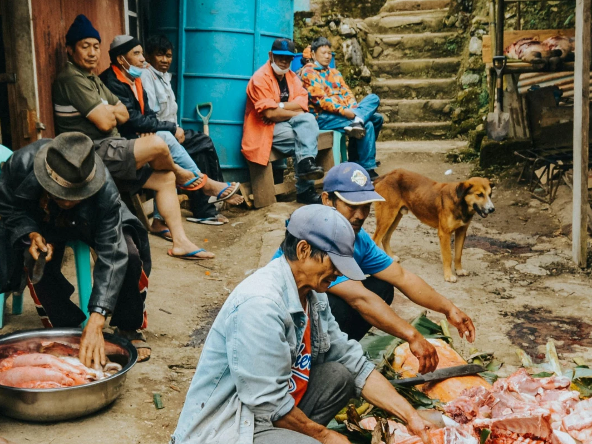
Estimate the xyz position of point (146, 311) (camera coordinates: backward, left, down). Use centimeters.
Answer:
(-624, 102, 61)

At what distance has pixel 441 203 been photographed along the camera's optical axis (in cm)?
770

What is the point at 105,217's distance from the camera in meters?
5.08

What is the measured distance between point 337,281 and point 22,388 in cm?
162

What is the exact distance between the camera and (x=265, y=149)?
1017 cm

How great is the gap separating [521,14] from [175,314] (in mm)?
6777

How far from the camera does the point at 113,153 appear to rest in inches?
260

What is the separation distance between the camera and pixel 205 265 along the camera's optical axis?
783cm

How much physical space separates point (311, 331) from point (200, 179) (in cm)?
422

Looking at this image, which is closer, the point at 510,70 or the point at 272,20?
the point at 510,70

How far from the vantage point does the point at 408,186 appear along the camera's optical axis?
8100mm

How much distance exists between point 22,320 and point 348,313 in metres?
2.17

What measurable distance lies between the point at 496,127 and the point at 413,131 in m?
2.49

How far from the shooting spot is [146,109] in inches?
335

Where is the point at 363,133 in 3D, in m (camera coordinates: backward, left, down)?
(-10.96, -0.79, -1.03)

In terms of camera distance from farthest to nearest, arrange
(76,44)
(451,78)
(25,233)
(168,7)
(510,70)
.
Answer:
(451,78) → (168,7) → (510,70) → (76,44) → (25,233)

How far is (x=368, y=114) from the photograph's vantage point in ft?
37.2

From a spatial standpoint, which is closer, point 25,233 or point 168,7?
point 25,233

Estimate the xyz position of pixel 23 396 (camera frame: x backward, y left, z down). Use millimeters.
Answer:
(-4395, 1322, 844)

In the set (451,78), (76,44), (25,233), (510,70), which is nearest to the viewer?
(25,233)

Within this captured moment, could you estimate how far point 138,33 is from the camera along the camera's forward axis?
1037cm

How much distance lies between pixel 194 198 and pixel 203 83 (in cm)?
152

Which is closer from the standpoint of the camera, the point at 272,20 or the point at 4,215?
the point at 4,215
